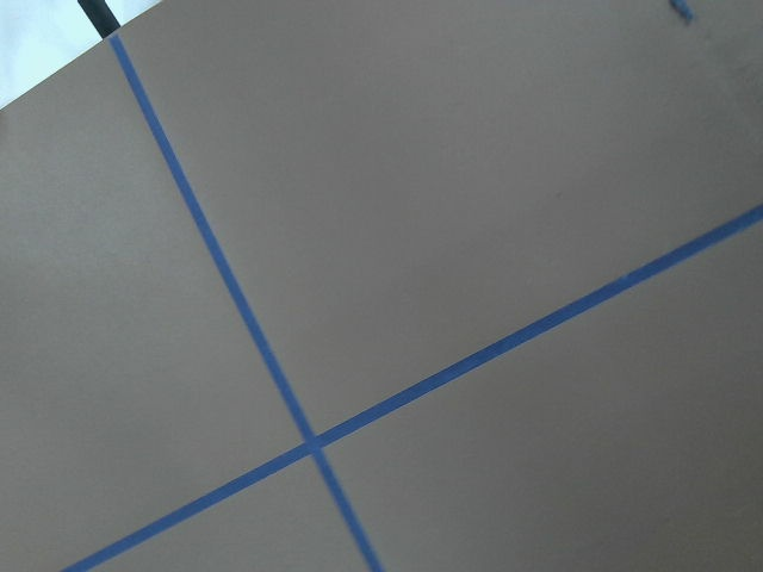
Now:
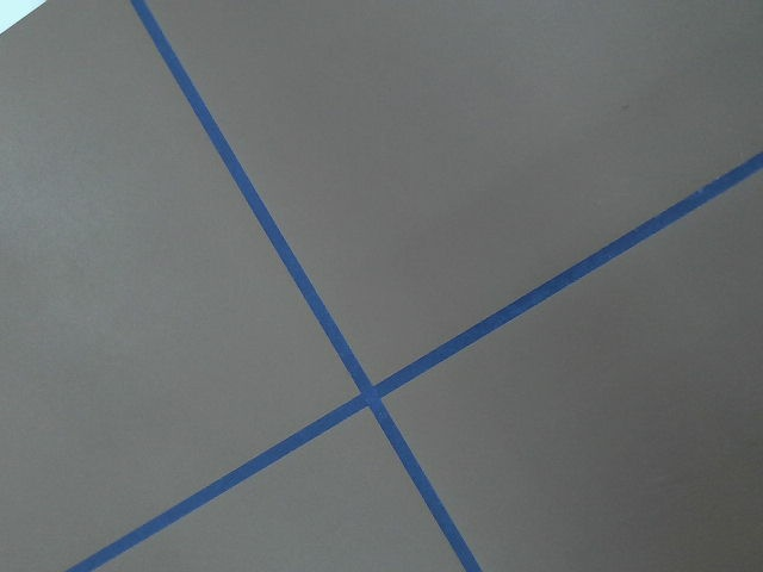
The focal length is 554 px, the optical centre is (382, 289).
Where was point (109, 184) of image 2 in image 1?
[99, 237]
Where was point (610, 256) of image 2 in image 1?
[537, 332]
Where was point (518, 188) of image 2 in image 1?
[456, 264]
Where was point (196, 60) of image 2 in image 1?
[179, 131]
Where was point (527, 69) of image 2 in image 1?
[471, 154]
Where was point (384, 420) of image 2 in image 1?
[324, 467]
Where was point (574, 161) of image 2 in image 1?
[508, 241]
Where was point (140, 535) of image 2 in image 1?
[107, 552]
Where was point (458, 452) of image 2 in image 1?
[388, 503]
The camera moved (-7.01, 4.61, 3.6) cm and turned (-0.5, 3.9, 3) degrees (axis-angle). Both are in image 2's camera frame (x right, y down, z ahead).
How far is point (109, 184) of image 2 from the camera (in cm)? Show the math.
In image 1: (99, 237)
Lens distortion: small
Without the rotation = (99, 237) rotated by (0.5, -3.9, -3) degrees = (47, 247)
Parallax in y = 247 - 184 = 63 px
Pixels from centre = 247 - 289 = -42 px
Depth = (focal length * move down - pixels from centre * move ahead) / parallax = (554 * 4.61 - (-42) * 3.6) / 63 = (2553.94 - (-151.2)) / 63 = 2705.14 / 63 = 42.9 cm
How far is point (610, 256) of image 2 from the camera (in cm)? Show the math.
In image 1: (537, 332)
Lens distortion: small
Without the rotation = (537, 332) rotated by (0.5, -3.9, -3) degrees = (499, 319)
Parallax in x = 499 - 610 = -111 px
Pixels from centre = 499 - 382 = 117 px
Depth = (focal length * move right - pixels from centre * move ahead) / parallax = (554 * (-7.01) - 117 * 3.6) / (-111) = (-3883.54 - 421.2) / (-111) = -4304.74 / (-111) = 38.8 cm
